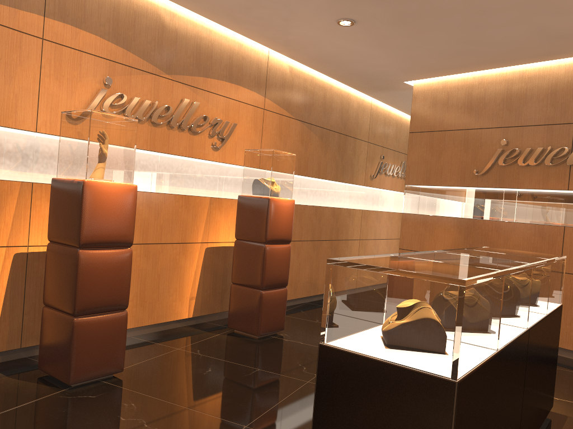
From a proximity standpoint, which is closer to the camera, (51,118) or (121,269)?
(121,269)

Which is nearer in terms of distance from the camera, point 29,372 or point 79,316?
point 79,316

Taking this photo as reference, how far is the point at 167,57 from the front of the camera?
4.94 meters

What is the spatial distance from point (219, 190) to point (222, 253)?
737 millimetres

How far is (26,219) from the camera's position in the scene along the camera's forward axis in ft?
13.0

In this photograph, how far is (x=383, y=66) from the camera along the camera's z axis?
640 centimetres

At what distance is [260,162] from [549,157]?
3278 mm

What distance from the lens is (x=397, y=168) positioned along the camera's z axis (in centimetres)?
940

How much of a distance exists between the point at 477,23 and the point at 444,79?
6.59ft

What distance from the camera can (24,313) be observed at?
4.01 metres

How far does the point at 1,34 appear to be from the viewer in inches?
146

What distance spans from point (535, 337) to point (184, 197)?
357 centimetres

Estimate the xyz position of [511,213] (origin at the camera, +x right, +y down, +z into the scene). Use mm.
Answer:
(2702, -10, 5968)

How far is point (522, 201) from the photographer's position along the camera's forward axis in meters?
5.88

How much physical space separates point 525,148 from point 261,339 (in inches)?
149

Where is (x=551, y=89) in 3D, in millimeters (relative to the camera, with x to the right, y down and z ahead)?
(3040, -1441, 5693)

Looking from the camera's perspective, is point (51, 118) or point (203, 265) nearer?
point (51, 118)

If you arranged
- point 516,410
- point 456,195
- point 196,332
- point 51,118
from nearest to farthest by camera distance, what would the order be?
point 516,410
point 51,118
point 196,332
point 456,195

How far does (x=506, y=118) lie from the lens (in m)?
6.06

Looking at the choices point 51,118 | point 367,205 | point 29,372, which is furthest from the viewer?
point 367,205

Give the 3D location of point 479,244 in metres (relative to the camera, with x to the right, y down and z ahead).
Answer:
(2.43, 0.38, 6.23)

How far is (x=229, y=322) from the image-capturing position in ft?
17.8

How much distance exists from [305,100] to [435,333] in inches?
213
